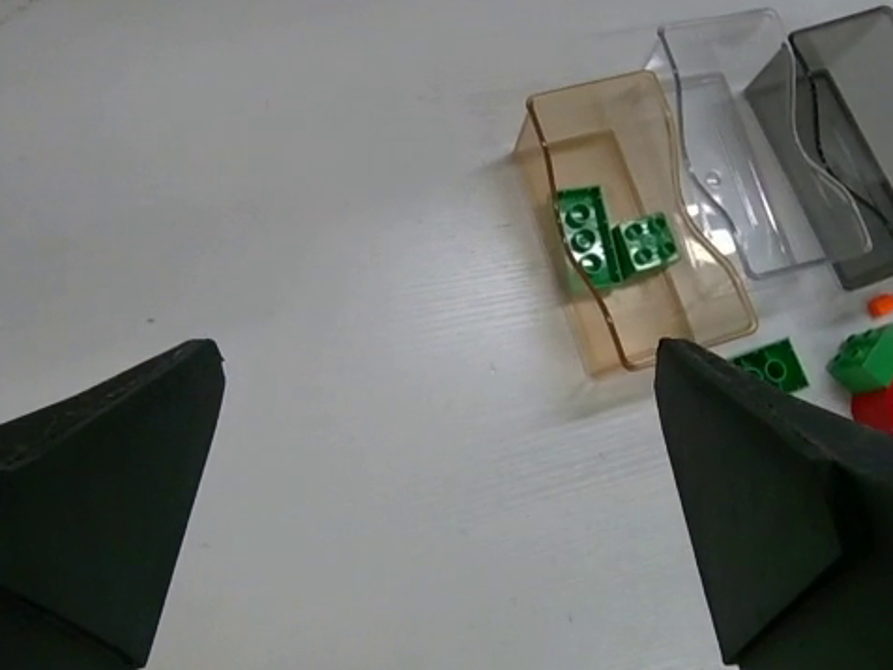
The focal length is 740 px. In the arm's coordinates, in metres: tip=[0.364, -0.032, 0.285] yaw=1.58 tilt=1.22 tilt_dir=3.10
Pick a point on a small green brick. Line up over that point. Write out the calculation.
Small green brick: at (871, 358)
Spot straight below the gripper: (392, 463)
Gap right in the picture ≈ 0.277 m
Gap up in the picture ≈ 0.056 m
Picture right, in the arm's axes = (cos(yaw), sin(yaw)) = (cos(1.58), sin(1.58)) = (-0.009, 1.000)
Picture up, in the arm's axes = (-sin(yaw), cos(yaw)) = (-1.000, -0.009)
Move = gap right * picture right + gap up * picture up = 0.277 * (-0.009, 1.000) + 0.056 * (-1.000, -0.009) = (-0.058, 0.276) m
Target = tip + move = (0.364, -0.032) + (-0.058, 0.276) = (0.306, 0.244) m
Length of the move = sqrt((-0.058)^2 + 0.276^2) = 0.282 m
Lined up before the move (within 0.02 m)? 0.282 >= 0.02, so no
